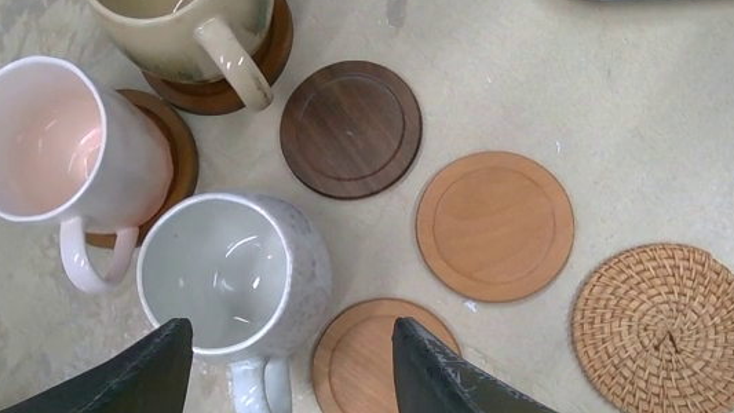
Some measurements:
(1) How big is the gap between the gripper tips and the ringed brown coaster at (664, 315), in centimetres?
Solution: The distance separating the ringed brown coaster at (664, 315) from the fingertips is 24.7 cm.
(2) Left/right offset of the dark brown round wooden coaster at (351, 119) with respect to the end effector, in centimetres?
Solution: I need to move sideways to line up with the dark brown round wooden coaster at (351, 119), and the move is 2.9 cm to the right.
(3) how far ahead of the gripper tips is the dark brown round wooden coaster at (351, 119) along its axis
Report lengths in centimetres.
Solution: The gripper's remaining advance to be level with the dark brown round wooden coaster at (351, 119) is 20.3 cm.
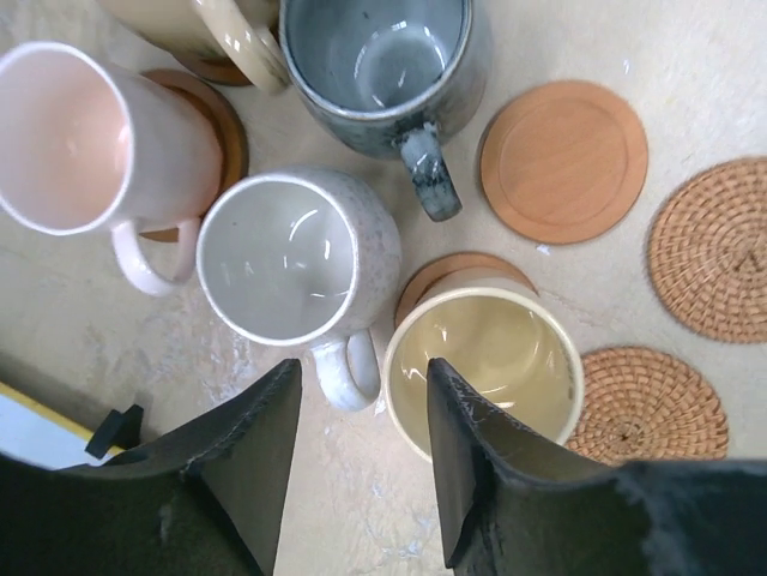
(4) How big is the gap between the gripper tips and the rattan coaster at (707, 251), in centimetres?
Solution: The distance separating the rattan coaster at (707, 251) from the fingertips is 21.5 cm.
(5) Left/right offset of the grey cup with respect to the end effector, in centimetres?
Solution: I need to move sideways to line up with the grey cup, and the move is 1.0 cm to the right.
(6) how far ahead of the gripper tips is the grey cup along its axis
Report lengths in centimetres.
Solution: The gripper's remaining advance to be level with the grey cup is 18.8 cm.
